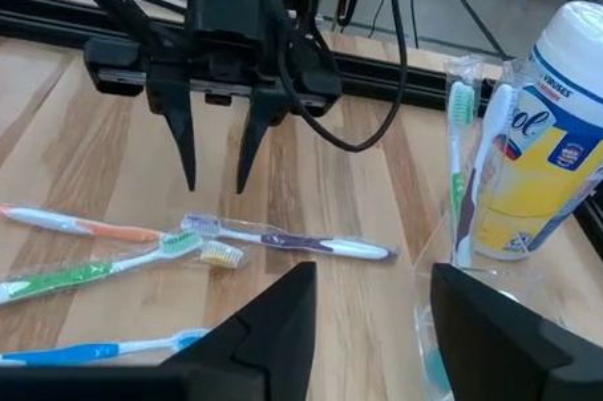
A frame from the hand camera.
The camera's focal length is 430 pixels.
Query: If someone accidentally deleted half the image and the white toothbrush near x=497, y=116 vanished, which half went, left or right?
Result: Right
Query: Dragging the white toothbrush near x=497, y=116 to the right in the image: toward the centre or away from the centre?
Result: Away from the centre
